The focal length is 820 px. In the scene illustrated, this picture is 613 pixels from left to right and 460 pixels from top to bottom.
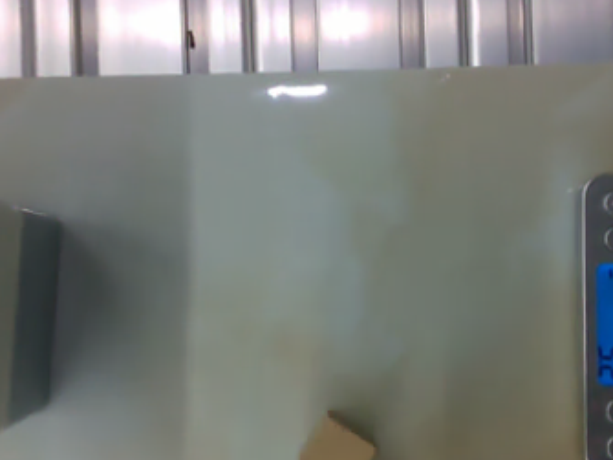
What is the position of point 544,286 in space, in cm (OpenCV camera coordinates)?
(8.5, 2.0, 29.4)

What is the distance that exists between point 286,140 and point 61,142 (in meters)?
0.080

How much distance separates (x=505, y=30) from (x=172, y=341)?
0.164 meters

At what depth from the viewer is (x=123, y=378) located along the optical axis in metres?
0.292

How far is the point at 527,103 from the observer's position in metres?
0.298

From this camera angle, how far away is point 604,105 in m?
0.298

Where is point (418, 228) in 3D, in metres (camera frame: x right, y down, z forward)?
(0.040, -0.001, 0.295)

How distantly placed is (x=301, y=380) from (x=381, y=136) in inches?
3.61

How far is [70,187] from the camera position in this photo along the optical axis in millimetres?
296

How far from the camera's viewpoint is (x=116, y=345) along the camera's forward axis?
11.51 inches

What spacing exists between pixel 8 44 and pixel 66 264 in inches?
3.21

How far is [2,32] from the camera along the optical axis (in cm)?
30.2

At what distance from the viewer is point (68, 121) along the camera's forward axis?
11.71 inches

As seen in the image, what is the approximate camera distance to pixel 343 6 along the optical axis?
30.2cm

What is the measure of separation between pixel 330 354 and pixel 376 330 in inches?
0.72

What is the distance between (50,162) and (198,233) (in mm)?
58

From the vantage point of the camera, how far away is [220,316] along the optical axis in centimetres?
29.3

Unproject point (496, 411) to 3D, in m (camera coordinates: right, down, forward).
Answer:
(0.068, 0.064, 0.291)
